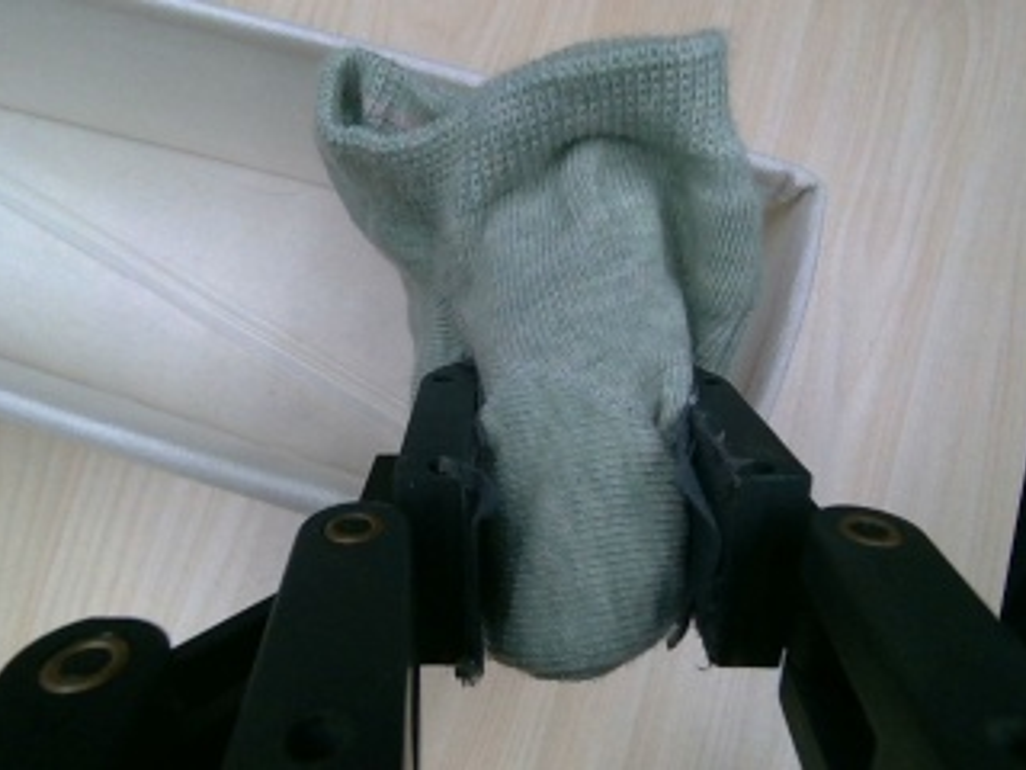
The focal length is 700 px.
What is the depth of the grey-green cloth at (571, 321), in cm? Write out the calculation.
Actual span ≈ 7.5 cm
Endpoints: (516, 70), (643, 649)
Span in pixels = √((643 − 516)² + (649 − 70)²) = 593 px
Depth = focal length × actual span ÷ span in pixels = 700 × 7.5 ÷ 593 = 8.9 cm
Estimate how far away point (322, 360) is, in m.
0.251
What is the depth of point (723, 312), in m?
0.108
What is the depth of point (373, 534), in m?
0.071
